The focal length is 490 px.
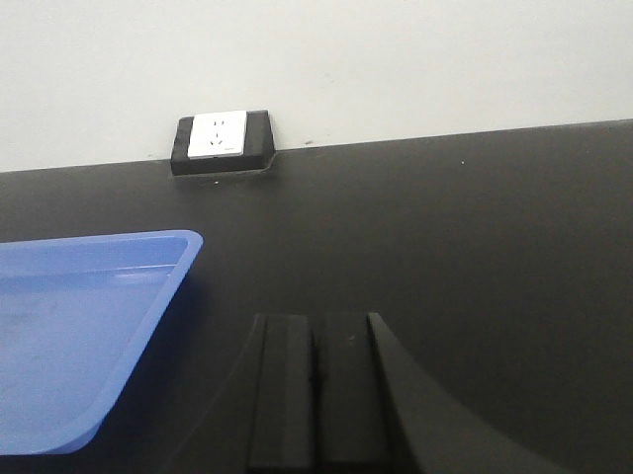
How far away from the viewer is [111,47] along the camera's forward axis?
0.775m

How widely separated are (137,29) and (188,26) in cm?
8.0

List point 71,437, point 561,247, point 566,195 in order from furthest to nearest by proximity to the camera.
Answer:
point 566,195
point 561,247
point 71,437

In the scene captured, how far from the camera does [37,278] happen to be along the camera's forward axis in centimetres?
50.2

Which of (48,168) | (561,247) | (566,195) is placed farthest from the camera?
(48,168)

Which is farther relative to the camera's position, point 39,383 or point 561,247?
point 561,247

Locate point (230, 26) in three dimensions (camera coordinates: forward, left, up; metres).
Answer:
(0.743, 0.128, 0.296)

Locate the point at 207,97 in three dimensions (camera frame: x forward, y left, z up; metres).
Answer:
(0.795, 0.176, 0.202)

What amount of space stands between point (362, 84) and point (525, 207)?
0.353 m

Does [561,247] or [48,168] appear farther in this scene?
[48,168]

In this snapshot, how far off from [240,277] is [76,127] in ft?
1.823

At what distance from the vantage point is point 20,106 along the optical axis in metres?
0.834

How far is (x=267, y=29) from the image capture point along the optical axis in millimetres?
739

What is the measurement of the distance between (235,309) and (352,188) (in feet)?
0.859

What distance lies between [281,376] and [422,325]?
0.951 ft

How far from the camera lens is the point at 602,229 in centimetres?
44.8

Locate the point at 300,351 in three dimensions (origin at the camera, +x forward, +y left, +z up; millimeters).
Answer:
(96, 3, -26)

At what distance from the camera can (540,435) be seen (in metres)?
0.268

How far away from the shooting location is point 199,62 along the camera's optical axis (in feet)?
2.532

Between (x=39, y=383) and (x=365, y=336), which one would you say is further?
(x=39, y=383)

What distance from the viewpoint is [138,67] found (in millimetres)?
785

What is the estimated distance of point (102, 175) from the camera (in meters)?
0.798

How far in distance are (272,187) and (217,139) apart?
0.159 m
